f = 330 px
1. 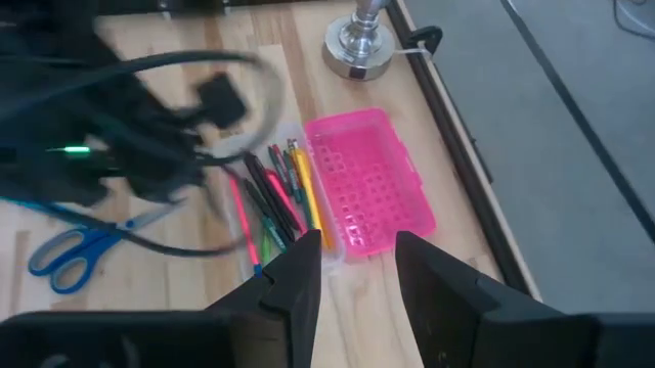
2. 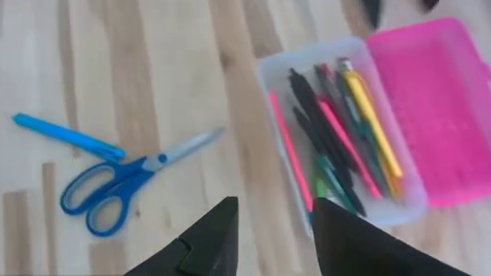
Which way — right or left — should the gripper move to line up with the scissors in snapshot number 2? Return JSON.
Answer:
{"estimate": "left"}
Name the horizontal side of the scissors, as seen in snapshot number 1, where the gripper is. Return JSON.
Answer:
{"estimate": "right"}
